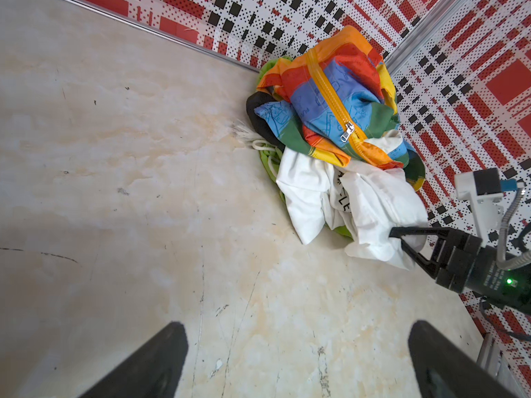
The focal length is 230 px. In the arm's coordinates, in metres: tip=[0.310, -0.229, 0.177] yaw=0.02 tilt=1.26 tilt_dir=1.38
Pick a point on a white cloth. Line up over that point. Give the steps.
White cloth: at (319, 188)
Spot straight below the gripper: (185, 384)
Gap right in the picture: about 0.117 m
Gap up in the picture: about 0.231 m
Picture right, in the arm's axes = (cos(yaw), sin(yaw)) = (cos(0.02), sin(0.02)) = (1.000, 0.020)
Picture up, in the arm's axes = (-sin(yaw), cos(yaw)) = (-0.020, 1.000)
Move = gap right * picture right + gap up * picture up = 0.117 * (1.000, 0.020) + 0.231 * (-0.020, 1.000) = (0.112, 0.233) m
Target = tip + move = (0.310, -0.229) + (0.112, 0.233) = (0.422, 0.004) m
Length of the move = sqrt(0.112^2 + 0.233^2) = 0.259 m
Lined up to begin with (within 0.02 m)? 0.259 >= 0.02, so no
